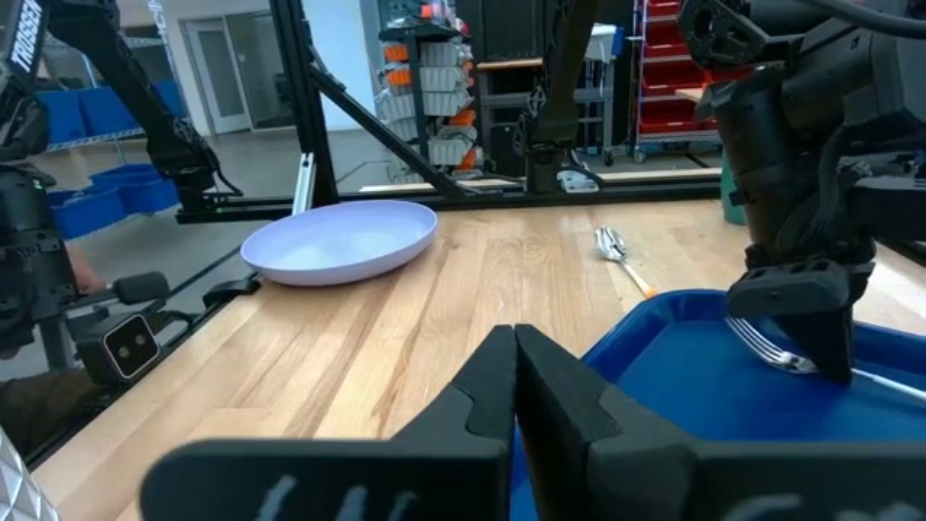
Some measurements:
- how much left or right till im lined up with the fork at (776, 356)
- 21.0 centimeters right
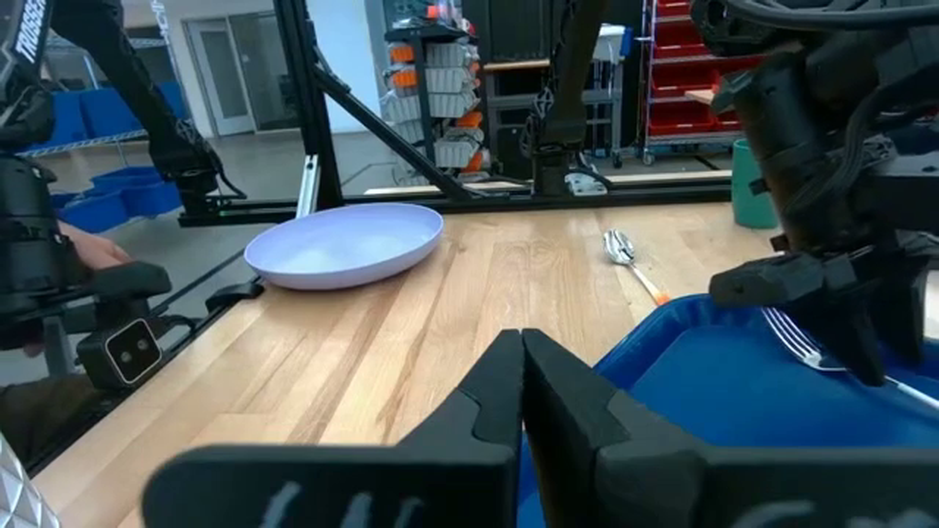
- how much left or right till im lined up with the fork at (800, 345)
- 22.1 centimeters right
